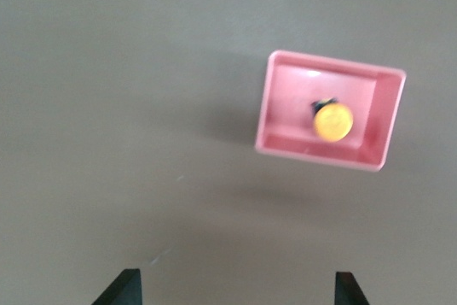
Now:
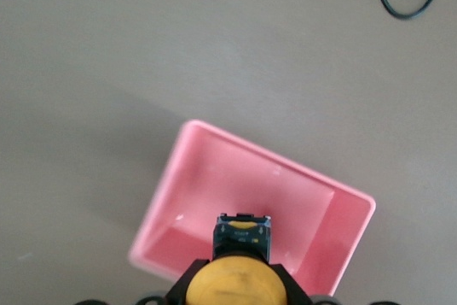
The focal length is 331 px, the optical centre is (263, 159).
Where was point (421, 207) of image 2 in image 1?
[444, 76]
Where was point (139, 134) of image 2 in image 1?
[232, 77]
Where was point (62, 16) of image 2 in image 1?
[162, 11]
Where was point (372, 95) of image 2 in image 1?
[388, 2]
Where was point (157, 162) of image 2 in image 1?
[248, 93]
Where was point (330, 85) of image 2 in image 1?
[356, 4]
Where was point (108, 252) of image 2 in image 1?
[232, 162]
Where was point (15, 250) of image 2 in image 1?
[175, 174]
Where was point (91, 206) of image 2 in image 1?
[213, 134]
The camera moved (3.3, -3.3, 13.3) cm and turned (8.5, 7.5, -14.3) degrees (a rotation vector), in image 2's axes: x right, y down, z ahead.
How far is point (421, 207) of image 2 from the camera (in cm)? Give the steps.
Match in image 1: (444, 76)
Lens distortion: small
With the camera's turn undone = (444, 76) rotated by (-8.5, -7.5, 14.3) degrees = (397, 168)
Disparity in y = 168 - 207 = -39 px
Pixels from centre = 168 - 159 = 9 px
Depth = (focal length * move down - pixels from centre * move ahead) / disparity = (331 * (-3.3) - 9 * 13.3) / (-39) = (-1092.3 - 119.7) / (-39) = -1212 / (-39) = 31.1 cm
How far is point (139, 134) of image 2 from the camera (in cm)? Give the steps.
Match in image 1: (232, 77)
Lens distortion: small
With the camera's turn undone = (232, 77) rotated by (-8.5, -7.5, 14.3) degrees = (204, 116)
Disparity in x = 204 - 139 = 65 px
Pixels from centre = 204 - 263 = -59 px
Depth = (focal length * move right - pixels from centre * move ahead) / disparity = (331 * 3.3 - (-59) * 13.3) / 65 = (1092.3 - (-784.7)) / 65 = 1877 / 65 = 28.9 cm
